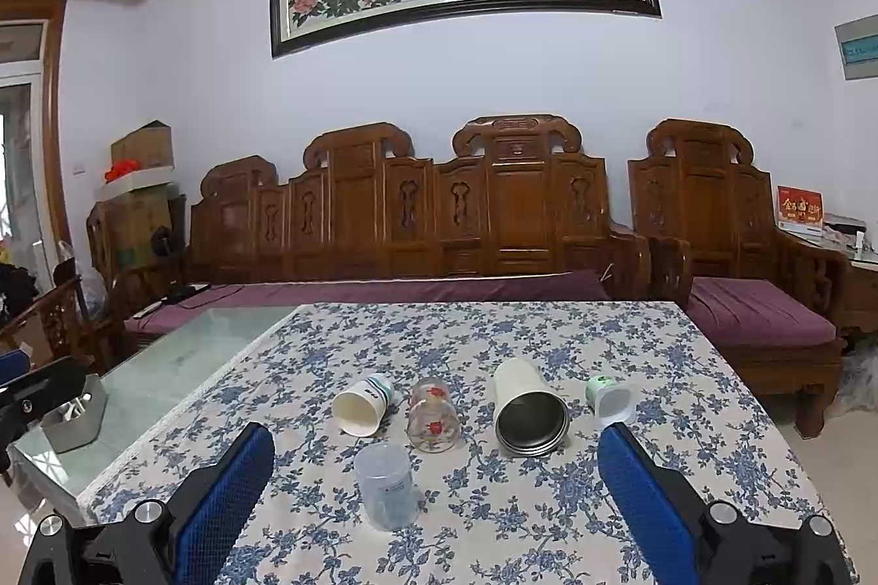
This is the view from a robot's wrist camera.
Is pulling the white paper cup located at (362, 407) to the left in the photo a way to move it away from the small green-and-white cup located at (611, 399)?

yes

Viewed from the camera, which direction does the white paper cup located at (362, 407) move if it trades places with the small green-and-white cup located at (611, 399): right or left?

right

